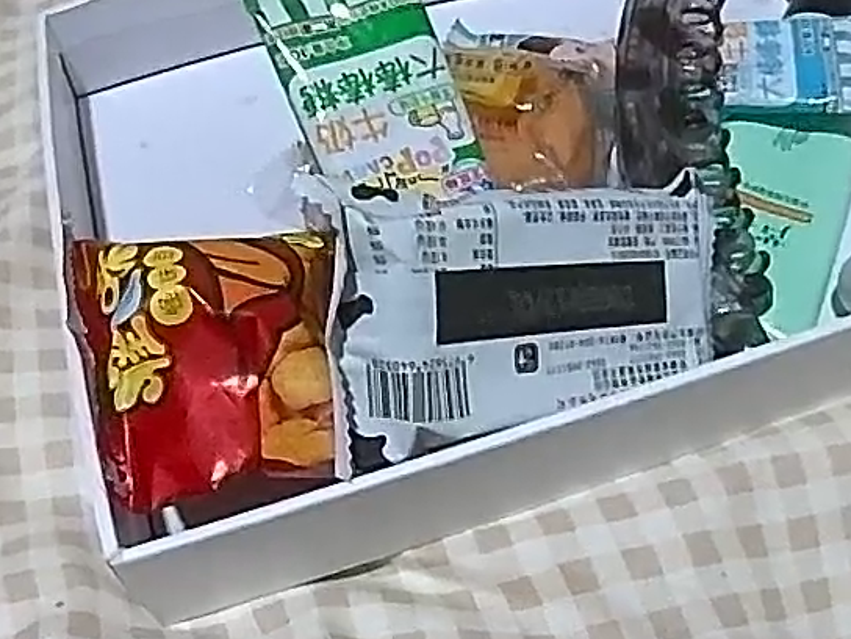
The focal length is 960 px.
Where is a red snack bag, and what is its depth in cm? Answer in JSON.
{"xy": [199, 335], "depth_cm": 18.8}
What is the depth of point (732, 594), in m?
0.20
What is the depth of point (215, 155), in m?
0.28
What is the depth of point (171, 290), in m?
0.19
